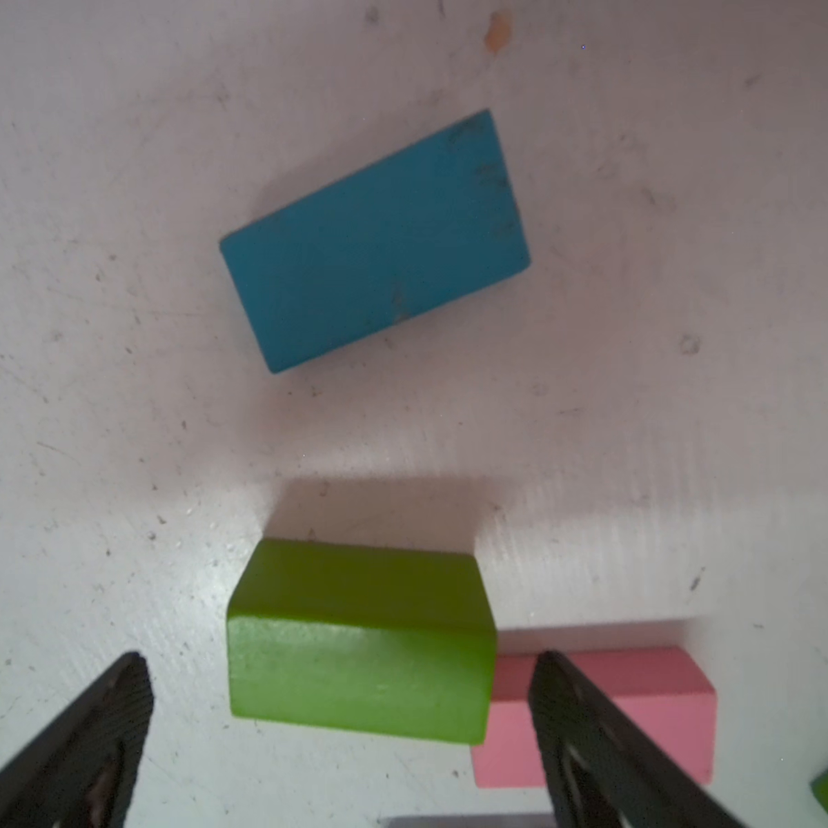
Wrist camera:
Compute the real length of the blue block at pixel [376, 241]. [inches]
2.4 in.
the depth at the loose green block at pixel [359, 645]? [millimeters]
107 mm.
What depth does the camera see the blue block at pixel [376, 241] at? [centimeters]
9.7 cm.
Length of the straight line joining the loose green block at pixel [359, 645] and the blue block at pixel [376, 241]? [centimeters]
8.4 cm.
